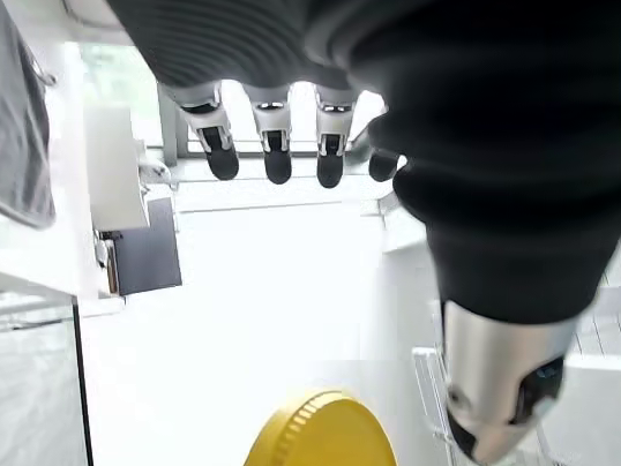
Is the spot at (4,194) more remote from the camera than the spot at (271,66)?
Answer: Yes.
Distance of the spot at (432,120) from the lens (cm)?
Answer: 5.6 cm.
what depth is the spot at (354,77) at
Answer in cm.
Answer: 6.7 cm.
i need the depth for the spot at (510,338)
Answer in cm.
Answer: 7.2 cm.
